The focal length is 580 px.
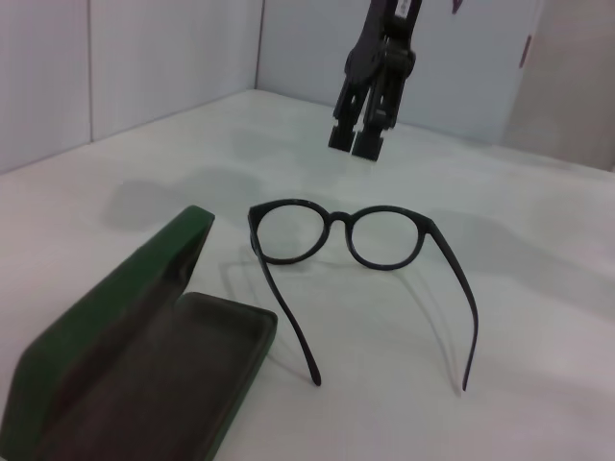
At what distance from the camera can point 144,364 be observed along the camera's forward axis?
32.8 cm

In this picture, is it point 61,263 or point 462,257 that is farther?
point 462,257

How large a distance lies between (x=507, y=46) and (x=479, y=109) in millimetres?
92

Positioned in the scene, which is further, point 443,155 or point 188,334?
point 443,155

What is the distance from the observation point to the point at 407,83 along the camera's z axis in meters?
0.866

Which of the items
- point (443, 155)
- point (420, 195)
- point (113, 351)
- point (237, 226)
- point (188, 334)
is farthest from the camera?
point (443, 155)

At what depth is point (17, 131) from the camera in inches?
20.90

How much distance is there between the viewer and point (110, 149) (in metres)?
0.631

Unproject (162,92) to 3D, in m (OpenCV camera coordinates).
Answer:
(-0.170, -0.173, 0.723)

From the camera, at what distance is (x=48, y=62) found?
53.9cm

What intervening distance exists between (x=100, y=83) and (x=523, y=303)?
462mm

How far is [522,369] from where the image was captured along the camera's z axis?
0.383 meters

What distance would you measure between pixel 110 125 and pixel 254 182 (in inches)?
7.13

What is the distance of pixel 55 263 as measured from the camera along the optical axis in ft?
1.378

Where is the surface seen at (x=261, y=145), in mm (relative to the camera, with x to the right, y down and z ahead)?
(-48, -107, 713)

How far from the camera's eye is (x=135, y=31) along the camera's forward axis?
64.0 centimetres

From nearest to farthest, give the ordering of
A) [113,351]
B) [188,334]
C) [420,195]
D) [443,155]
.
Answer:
[113,351] → [188,334] → [420,195] → [443,155]

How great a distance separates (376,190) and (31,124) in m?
0.344

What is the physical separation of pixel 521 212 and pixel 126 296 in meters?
0.485

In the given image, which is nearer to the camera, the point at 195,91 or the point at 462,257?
the point at 462,257

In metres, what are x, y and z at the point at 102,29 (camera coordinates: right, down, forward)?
(-0.199, -0.204, 0.591)

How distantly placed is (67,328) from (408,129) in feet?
2.328

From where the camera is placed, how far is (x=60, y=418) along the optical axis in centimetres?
26.7
